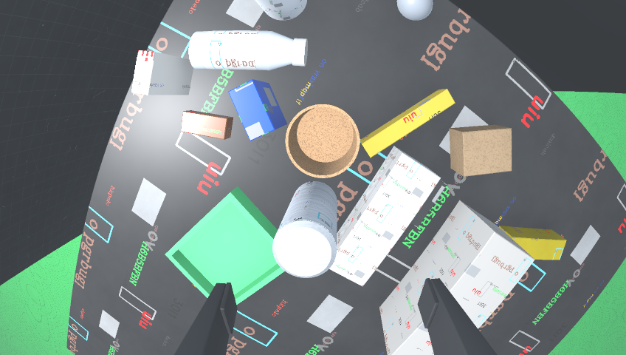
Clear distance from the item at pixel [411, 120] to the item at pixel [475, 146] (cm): 2.7
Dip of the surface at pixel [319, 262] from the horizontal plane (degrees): 0
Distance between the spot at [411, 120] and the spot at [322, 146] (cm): 10.3
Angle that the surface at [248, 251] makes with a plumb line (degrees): 90
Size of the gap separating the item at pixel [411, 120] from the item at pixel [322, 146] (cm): 0.5
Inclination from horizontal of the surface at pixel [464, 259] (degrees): 90
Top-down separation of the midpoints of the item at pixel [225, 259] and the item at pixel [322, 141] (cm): 19.4
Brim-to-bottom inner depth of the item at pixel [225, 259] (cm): 2.1
